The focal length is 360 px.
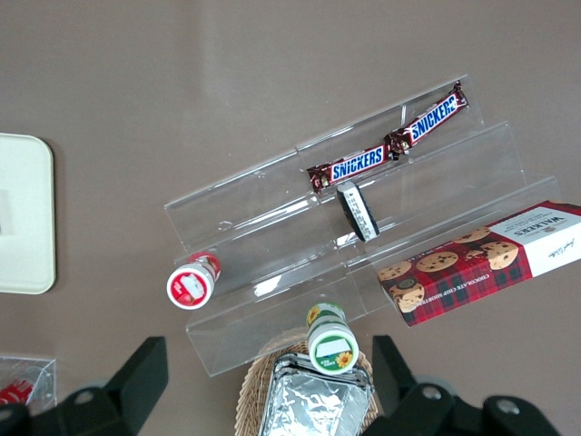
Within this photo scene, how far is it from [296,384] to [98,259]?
0.373 metres

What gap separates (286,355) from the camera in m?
0.558

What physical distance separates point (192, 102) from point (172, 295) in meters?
0.303

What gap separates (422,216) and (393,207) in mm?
49

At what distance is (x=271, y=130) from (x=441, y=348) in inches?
18.33

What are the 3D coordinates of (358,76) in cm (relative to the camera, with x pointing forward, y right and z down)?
(55.4, 9.5, -21.3)

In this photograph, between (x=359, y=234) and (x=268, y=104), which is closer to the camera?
(x=359, y=234)

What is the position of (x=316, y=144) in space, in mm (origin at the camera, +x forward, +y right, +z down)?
(565, 32, -110)

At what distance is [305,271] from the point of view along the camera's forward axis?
0.564 m

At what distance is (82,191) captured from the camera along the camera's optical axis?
570mm

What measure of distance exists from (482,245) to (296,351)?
322 millimetres

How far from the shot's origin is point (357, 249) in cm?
57.8

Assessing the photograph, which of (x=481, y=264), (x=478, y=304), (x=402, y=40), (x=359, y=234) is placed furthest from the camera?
(x=478, y=304)

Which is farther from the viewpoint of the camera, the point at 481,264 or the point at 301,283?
the point at 301,283

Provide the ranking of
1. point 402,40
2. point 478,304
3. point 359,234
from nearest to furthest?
point 359,234 → point 402,40 → point 478,304

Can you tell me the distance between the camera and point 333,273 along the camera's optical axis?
0.458m

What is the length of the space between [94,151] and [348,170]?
15.35 inches

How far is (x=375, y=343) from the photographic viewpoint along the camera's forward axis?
0.432 ft

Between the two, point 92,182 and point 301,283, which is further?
point 92,182

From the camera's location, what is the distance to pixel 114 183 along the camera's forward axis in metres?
0.568

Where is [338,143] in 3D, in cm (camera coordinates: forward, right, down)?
(56.5, 6.6, -11.2)

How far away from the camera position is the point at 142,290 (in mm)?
596

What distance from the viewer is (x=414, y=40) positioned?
549 mm
